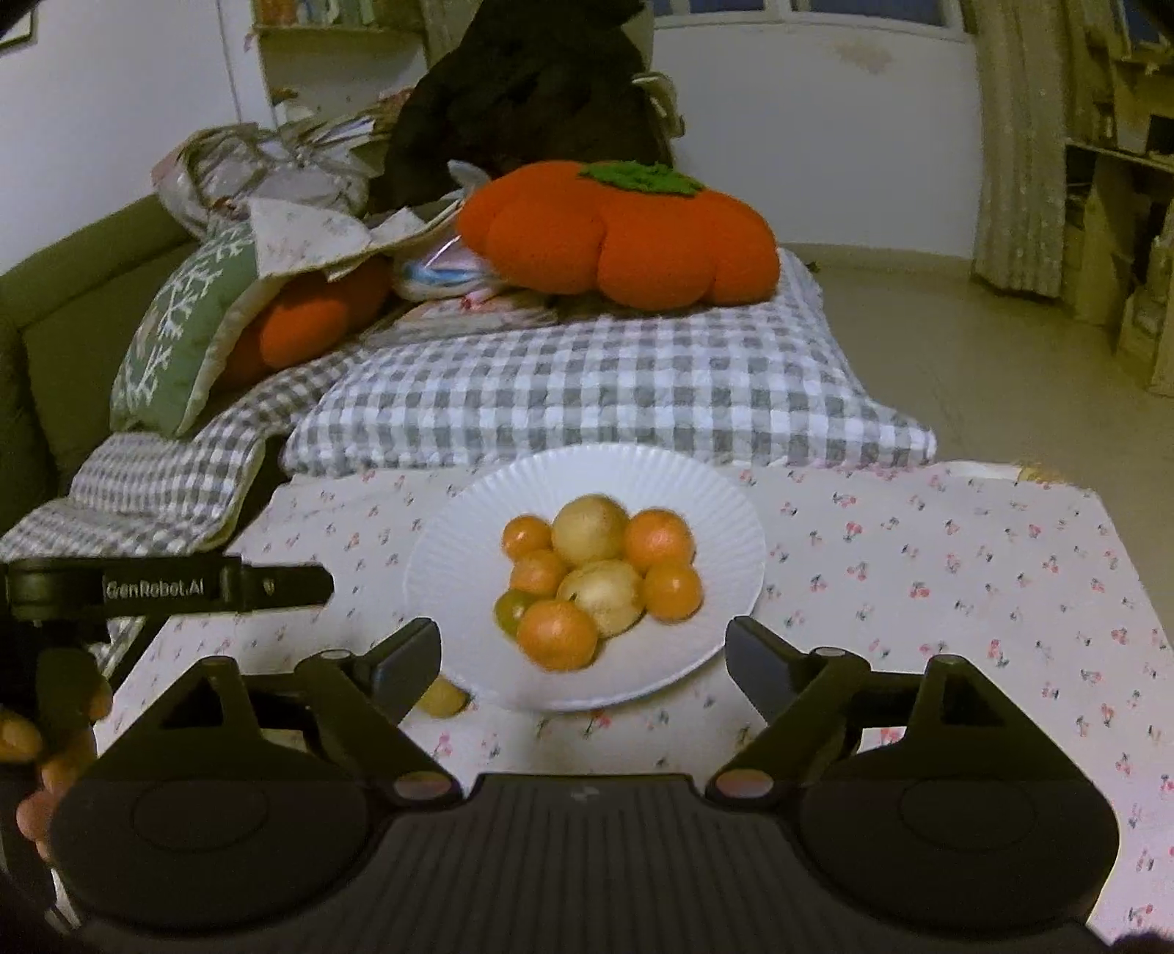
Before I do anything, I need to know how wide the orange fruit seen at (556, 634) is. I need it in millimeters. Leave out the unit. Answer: 40
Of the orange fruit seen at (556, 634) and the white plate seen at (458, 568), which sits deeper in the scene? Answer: white plate
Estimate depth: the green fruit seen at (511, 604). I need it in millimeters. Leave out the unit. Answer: 291
